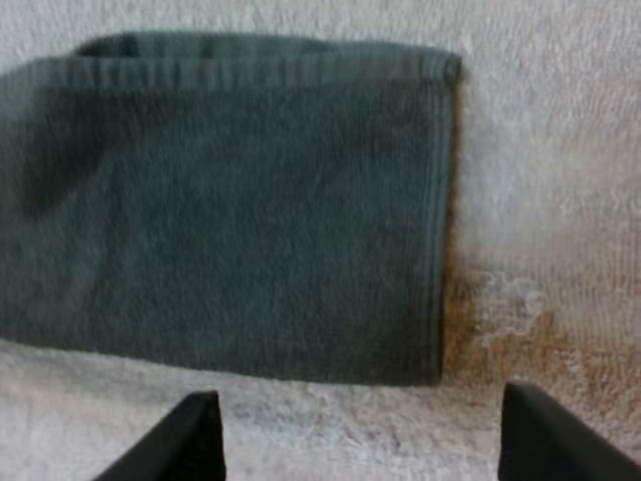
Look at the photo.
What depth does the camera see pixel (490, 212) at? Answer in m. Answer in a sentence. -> The depth of pixel (490, 212) is 0.237m.
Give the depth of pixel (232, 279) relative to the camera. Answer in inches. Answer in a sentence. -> From the lens, pixel (232, 279) is about 10.3in away.
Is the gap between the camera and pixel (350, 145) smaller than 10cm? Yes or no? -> no
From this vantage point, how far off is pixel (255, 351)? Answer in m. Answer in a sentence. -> From the viewpoint of this photo, pixel (255, 351) is 0.259m away.
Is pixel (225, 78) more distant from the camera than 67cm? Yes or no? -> no
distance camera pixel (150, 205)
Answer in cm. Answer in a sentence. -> The estimated depth of pixel (150, 205) from the camera is 27.6cm.
